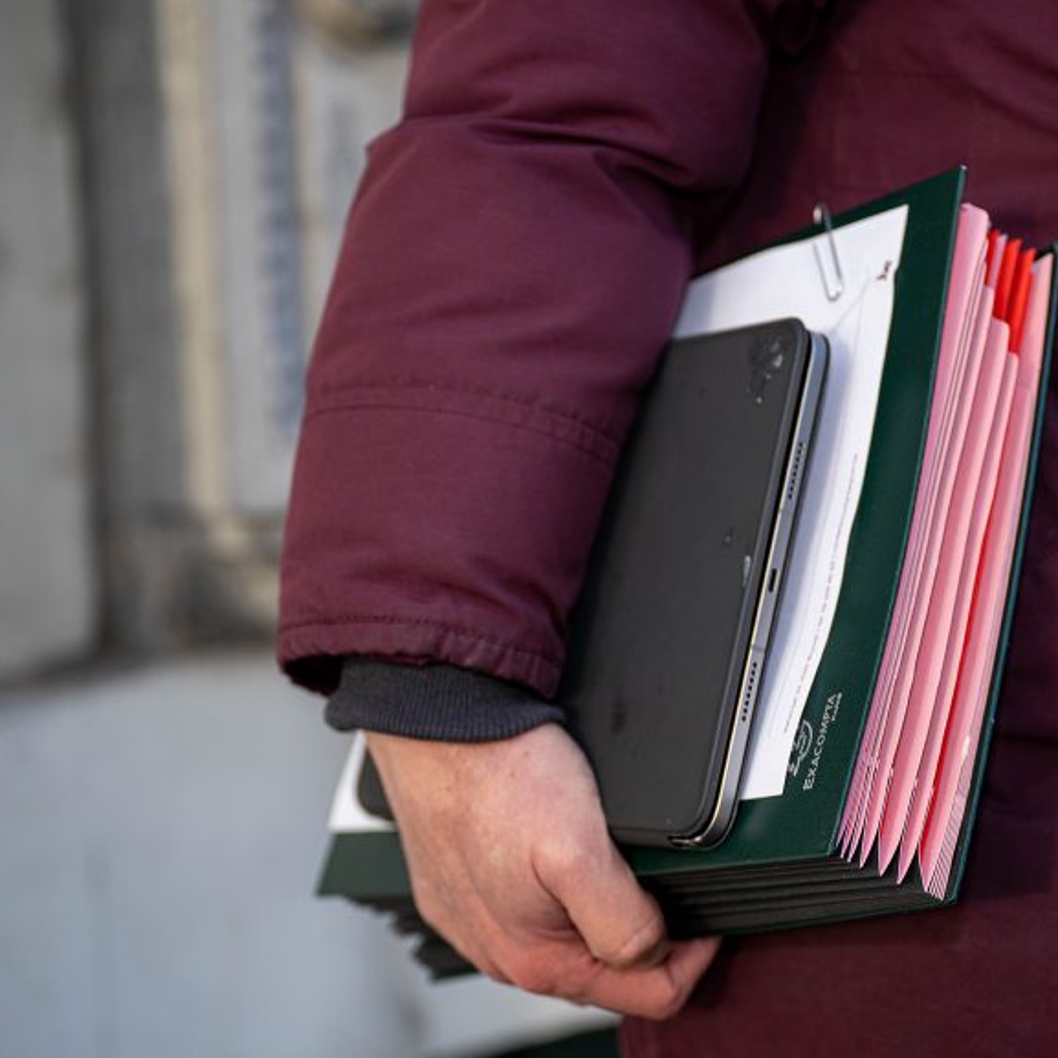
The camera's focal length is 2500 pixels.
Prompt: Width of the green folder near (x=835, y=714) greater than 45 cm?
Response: no

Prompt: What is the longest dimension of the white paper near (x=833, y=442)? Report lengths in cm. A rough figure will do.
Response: 28

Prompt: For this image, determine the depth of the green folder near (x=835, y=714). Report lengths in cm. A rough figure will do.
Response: 113

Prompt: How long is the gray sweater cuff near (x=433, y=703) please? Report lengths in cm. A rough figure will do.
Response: 11

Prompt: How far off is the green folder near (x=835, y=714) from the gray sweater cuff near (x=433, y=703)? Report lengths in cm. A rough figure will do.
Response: 19

